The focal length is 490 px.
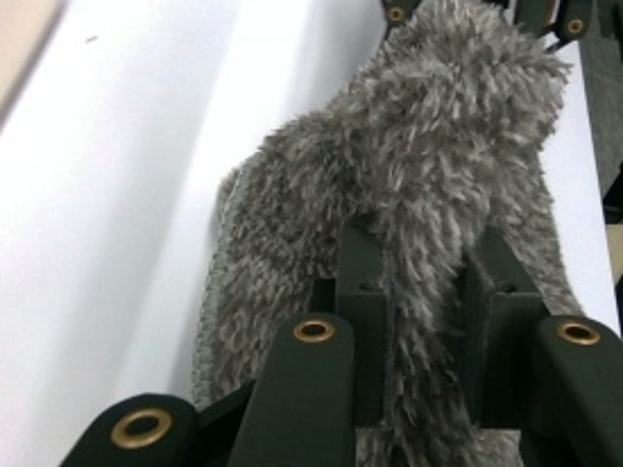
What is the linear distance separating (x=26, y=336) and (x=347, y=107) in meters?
0.169

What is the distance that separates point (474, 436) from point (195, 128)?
20.0cm

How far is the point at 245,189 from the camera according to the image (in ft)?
0.398

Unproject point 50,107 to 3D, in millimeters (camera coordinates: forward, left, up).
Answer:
(247, 122, 60)

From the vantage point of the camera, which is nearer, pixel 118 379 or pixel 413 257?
pixel 413 257

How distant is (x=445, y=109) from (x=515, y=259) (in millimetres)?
30

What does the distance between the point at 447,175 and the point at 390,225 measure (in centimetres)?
1.4

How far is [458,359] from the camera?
86 mm

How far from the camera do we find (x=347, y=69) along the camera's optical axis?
0.861 feet

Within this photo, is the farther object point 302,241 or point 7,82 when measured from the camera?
point 7,82

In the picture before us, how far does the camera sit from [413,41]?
0.329 ft

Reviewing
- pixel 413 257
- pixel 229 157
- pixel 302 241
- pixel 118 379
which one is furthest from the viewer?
pixel 229 157

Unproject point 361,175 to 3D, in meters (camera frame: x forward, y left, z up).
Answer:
(0.096, -0.010, 0.011)

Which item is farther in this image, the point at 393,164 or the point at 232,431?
the point at 393,164

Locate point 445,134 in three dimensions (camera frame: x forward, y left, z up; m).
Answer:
(0.087, -0.025, 0.018)

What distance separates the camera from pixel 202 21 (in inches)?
10.75

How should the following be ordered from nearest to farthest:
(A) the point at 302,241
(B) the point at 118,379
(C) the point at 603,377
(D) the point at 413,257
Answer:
(C) the point at 603,377 → (D) the point at 413,257 → (A) the point at 302,241 → (B) the point at 118,379

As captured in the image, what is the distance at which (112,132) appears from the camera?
24.3 centimetres

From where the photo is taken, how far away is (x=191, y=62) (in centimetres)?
26.1

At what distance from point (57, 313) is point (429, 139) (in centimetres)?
17.6

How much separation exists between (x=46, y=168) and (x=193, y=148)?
6.4 centimetres

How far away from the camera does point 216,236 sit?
0.222m

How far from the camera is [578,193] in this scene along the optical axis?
0.234 metres
